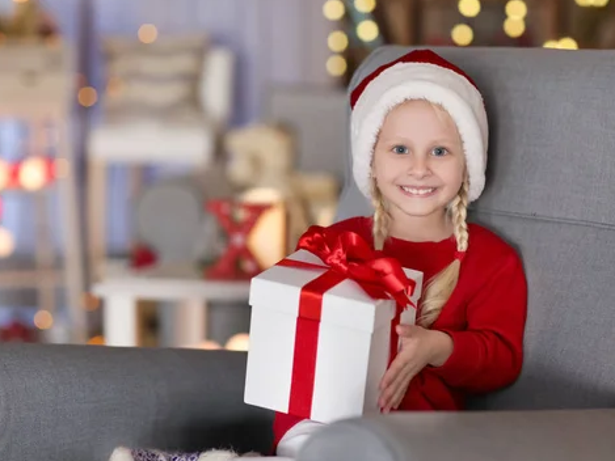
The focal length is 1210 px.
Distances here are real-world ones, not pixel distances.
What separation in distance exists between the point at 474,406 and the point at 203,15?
4.27 m

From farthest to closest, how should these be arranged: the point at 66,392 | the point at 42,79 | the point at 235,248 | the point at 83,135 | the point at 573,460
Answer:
the point at 83,135 → the point at 42,79 → the point at 235,248 → the point at 66,392 → the point at 573,460

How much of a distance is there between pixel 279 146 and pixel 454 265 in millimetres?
1694

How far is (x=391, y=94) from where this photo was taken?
1.53m

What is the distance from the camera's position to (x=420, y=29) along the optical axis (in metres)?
5.79

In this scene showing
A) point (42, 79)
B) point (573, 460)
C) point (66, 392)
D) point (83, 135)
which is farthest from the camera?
point (83, 135)

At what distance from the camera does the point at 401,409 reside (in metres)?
1.48

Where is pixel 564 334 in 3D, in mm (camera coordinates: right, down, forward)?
(323, 131, 1512)

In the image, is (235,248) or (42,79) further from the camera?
(42,79)

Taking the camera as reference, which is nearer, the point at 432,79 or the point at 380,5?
the point at 432,79

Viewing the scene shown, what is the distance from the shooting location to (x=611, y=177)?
151 cm

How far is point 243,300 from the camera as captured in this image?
99.3 inches

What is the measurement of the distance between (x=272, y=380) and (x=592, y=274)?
43 centimetres

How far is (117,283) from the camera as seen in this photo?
2482 millimetres

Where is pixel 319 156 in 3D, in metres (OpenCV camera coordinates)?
(0.04, -0.25, 4.09)

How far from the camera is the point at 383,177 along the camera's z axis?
1566 mm

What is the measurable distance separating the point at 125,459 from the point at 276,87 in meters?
3.19

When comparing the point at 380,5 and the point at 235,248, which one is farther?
the point at 380,5

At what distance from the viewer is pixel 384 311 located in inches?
52.1

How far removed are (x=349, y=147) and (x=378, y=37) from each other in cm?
405

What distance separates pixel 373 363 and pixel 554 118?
457 millimetres

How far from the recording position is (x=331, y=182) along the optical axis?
131 inches

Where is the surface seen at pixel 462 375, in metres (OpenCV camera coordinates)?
(0.19, 0.18, 1.50)
